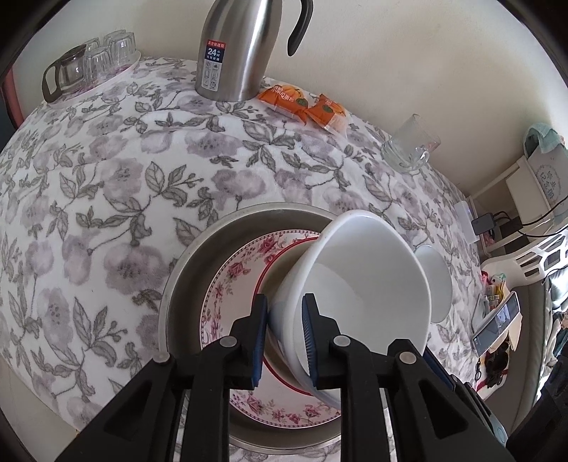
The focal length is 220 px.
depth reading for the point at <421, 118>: 0.319 m.
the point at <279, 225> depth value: 0.198 m.
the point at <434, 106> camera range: 0.356 m.
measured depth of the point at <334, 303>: 0.160 m.
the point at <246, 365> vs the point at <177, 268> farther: The point at <177, 268>.
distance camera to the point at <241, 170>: 0.271 m.
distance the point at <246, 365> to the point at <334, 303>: 0.104 m.
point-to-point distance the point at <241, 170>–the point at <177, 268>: 0.167 m.
